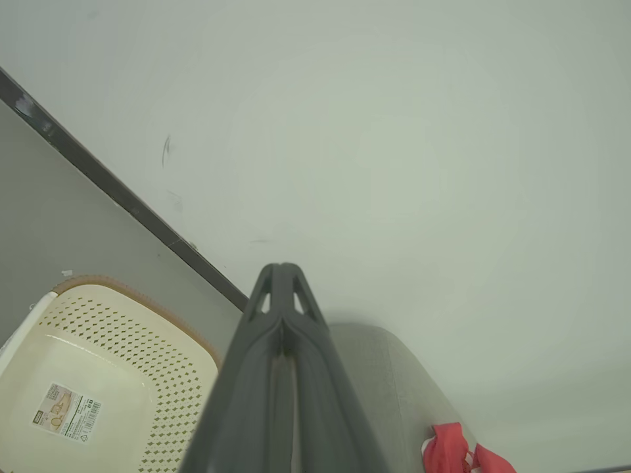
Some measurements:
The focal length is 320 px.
* **nearer to lens (the point at <419, 87> / the point at <576, 308>):** The point at <419, 87>
* **the point at <121, 86> camera depth:** 44.5 cm
* **camera range to the point at <116, 376>:** 44.1 cm
* **the point at <528, 67>-the point at <102, 141> closer to camera:** The point at <528, 67>
* **camera range to the point at <409, 167>:** 52.2 cm
